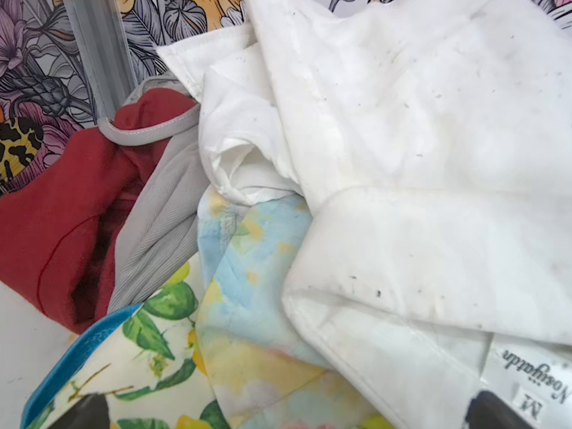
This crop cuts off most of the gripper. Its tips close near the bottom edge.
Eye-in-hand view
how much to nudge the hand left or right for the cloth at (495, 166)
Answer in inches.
right: 3in
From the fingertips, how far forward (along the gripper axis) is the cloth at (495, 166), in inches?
roughly 3in
